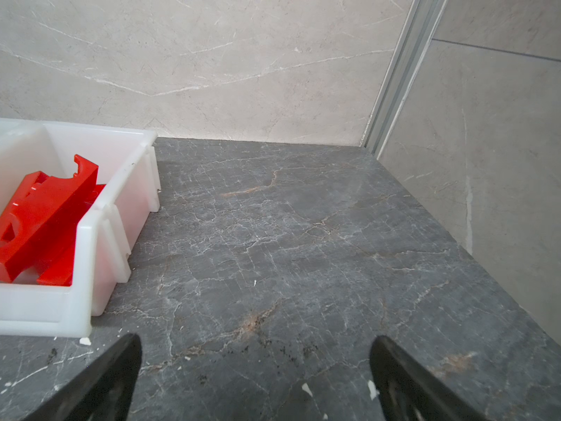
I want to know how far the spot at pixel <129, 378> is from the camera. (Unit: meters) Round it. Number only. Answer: 0.08
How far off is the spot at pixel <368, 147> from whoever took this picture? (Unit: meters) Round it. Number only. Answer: 0.54
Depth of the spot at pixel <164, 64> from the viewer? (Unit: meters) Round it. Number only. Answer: 0.38
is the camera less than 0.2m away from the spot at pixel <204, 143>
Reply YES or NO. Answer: NO
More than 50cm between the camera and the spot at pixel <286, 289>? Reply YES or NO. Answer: NO
